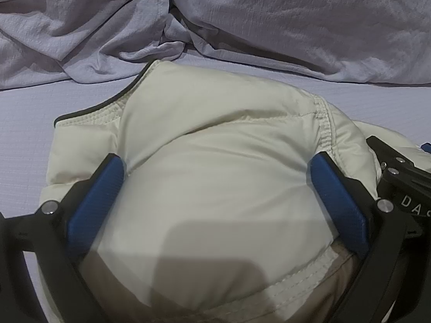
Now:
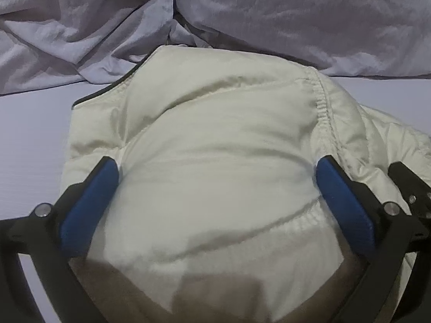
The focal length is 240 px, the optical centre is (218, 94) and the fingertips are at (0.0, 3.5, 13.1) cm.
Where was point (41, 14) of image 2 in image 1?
[25, 6]
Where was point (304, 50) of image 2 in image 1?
[309, 52]
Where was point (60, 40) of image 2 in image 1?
[44, 34]
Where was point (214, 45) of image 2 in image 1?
[213, 44]
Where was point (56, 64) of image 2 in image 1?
[40, 60]
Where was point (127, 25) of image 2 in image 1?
[118, 19]
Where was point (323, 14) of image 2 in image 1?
[334, 14]
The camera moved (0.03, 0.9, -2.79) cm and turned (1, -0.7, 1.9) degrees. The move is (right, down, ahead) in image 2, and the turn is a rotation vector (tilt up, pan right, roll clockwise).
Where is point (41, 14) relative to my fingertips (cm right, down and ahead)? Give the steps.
Match in image 1: (25, 6)
Lens distortion: too large to triangulate
Depth by eye ~ 21.9 cm
Right of the camera ~ -21.5 cm
Down from the camera ~ -9.7 cm
Offset = (right, down, depth) - fingertips = (-21.5, -9.7, 21.9) - (0.0, 3.5, 13.1) = (-21.5, -13.2, 8.8) cm
Is that point where the fingertips would close? no
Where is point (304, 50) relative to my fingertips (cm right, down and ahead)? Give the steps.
Match in image 1: (309, 52)
Lens distortion: small
Without the rotation = (309, 52) rotated by (-1, 0.7, -1.9) degrees = (311, 53)
Parallax in x = 311 - 304 = 7 px, too small to triangulate
Depth by eye ~ 29.5 cm
Right of the camera ~ 11.1 cm
Down from the camera ~ -5.7 cm
Offset = (right, down, depth) - fingertips = (11.1, -5.7, 29.5) - (0.0, 3.5, 13.1) = (11.1, -9.2, 16.4) cm
Is that point where the fingertips would close? no
